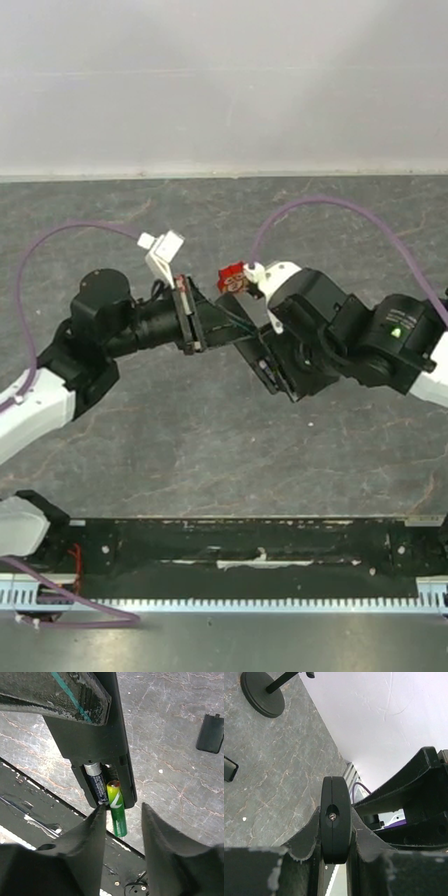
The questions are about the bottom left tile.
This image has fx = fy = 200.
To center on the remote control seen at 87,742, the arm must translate left.
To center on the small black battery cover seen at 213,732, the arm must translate right.
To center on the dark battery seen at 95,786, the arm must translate left.
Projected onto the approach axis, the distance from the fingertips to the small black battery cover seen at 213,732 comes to 0.19 metres.
